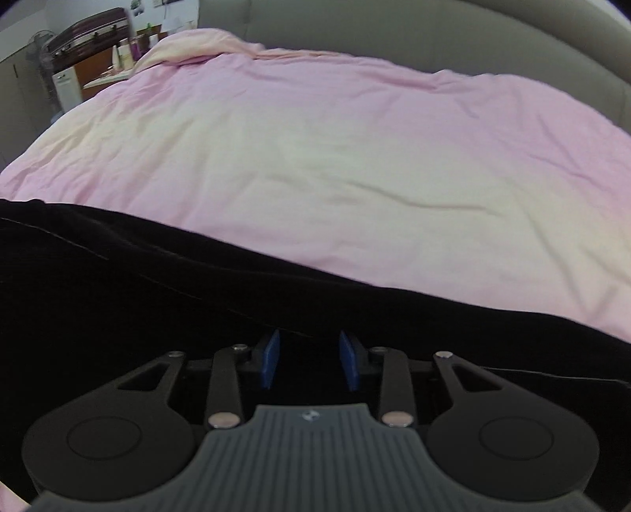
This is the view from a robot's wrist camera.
Pixel <410, 135> is more remote from the camera than pixel <393, 250> by 97mm.
Relative to the camera, the duvet located at <355, 157> sits at a depth of 269mm.
The camera's distance to pixel <394, 123> comes out to 314mm.
The camera's distance to pixel <502, 207> comes out to 227mm.
The camera sees pixel <554, 182> at a depth of 248mm.
The duvet located at <355, 157> and pixel <393, 250> sit about 117mm from each other.
The depth of pixel <460, 238> is 207mm.
From the lens, pixel <395, 250> is about 200mm away.
